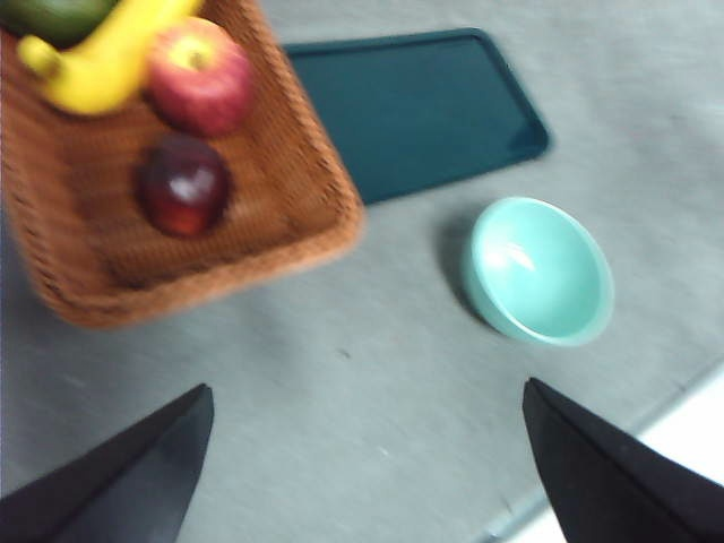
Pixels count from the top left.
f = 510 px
<question>If you read the image row by row starting at the top edge, which of the red apple or the plum comes up first?</question>
<answer>the red apple</answer>
<question>After rotating the image 180 degrees, would the plum be shown higher than the red apple?</question>
<answer>yes</answer>
<question>Which sideways error, left or right from the camera's view, does the plum have when the gripper is the reference?</question>
<answer>left</answer>
<question>Sharing only one half of the picture, right or left, which half would mostly show the plum?</question>
<answer>left</answer>
